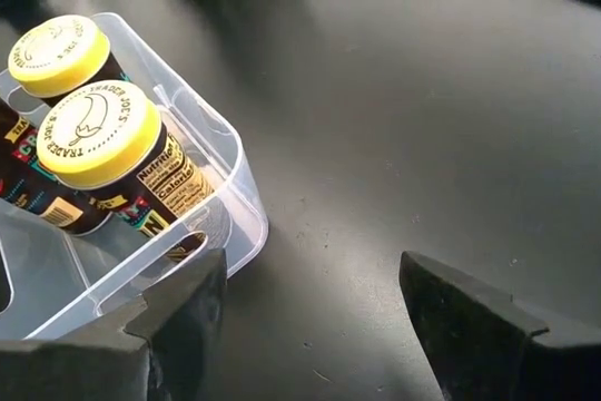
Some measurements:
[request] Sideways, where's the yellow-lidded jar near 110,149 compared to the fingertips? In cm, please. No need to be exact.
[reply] Left by 8 cm.
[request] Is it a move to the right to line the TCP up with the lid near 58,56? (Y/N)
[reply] N.
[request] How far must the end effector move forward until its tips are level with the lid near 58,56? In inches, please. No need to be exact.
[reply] 4 in.
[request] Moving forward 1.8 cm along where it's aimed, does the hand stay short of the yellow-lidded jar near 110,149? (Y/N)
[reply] Y.
